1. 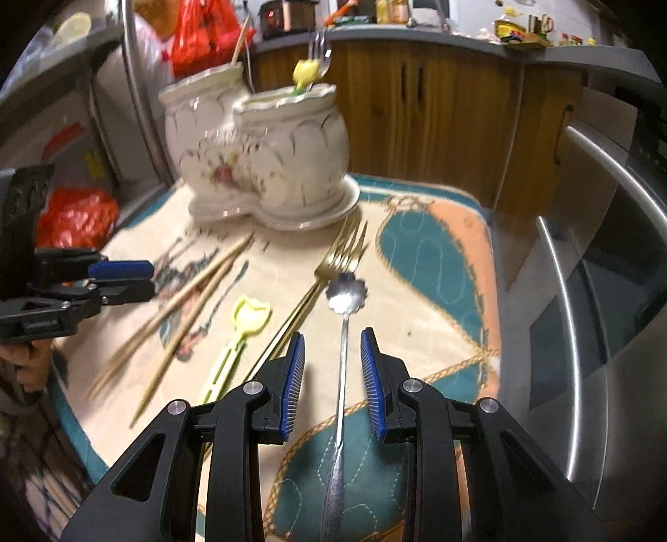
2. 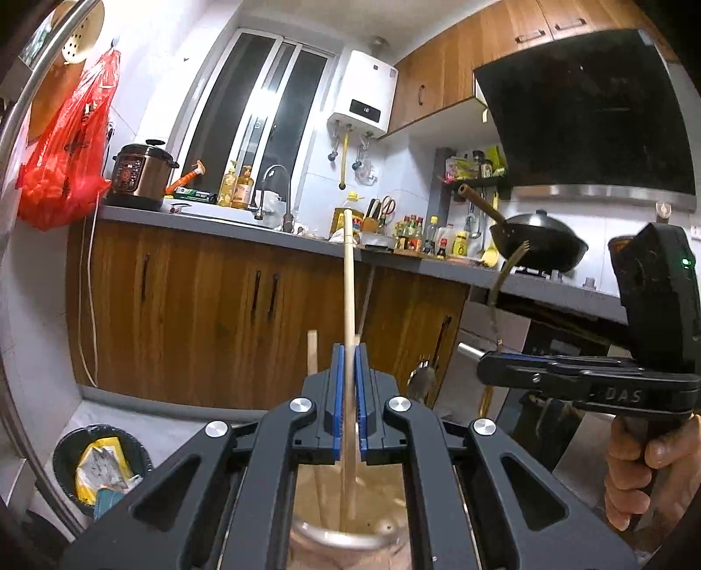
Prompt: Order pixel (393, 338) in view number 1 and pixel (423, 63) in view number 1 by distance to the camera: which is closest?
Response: Pixel (393, 338) in view number 1 is nearer the lens.

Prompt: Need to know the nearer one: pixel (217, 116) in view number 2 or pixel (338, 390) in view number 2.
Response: I'd say pixel (338, 390) in view number 2.

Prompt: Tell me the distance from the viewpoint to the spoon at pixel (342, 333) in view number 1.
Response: I'd say 15.4 centimetres.

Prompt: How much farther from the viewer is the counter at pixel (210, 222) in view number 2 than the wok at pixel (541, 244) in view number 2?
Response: About 15.1 centimetres further away.

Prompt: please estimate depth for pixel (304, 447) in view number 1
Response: Its depth is about 11.0 centimetres.

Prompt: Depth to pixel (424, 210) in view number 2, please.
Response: Estimated at 148.5 centimetres.

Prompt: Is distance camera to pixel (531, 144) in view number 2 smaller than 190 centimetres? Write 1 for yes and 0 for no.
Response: 1

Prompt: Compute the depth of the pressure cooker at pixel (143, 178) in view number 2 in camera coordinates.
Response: Close to 73.5 centimetres.

